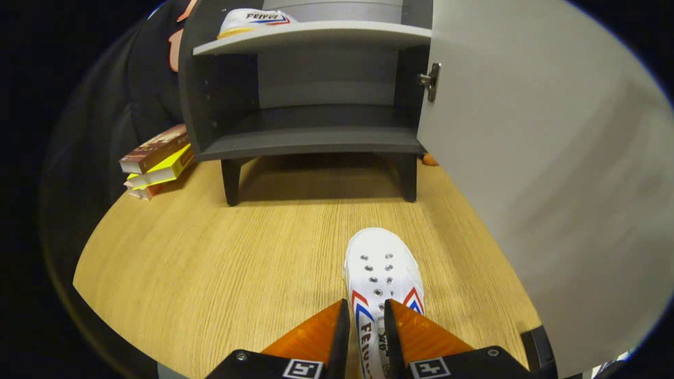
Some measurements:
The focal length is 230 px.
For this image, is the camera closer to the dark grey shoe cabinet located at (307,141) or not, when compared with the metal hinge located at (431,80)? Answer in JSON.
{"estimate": false}
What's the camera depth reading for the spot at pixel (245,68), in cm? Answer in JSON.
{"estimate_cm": 38.5}
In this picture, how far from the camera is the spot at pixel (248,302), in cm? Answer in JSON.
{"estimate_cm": 22.0}
